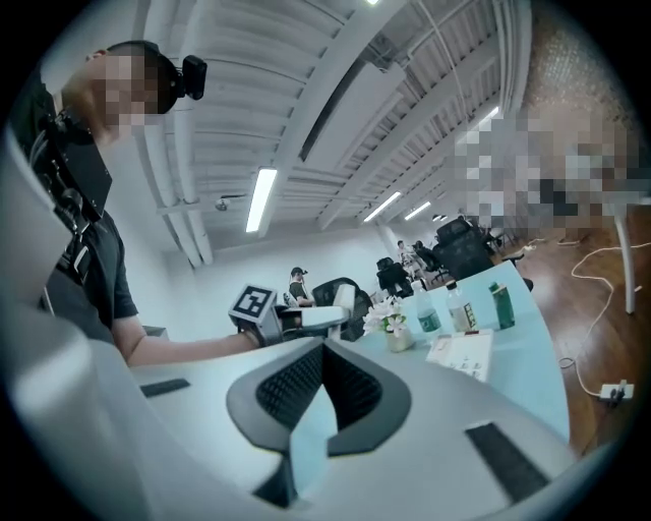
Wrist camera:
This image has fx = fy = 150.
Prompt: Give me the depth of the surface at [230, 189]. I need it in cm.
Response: 206.3 cm.

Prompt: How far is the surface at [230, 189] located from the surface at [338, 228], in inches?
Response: 117.3 in.

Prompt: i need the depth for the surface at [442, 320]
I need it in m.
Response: 0.526 m.

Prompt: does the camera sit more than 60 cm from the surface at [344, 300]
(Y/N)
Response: N.

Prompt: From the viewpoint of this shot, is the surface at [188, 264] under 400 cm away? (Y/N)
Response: Y.

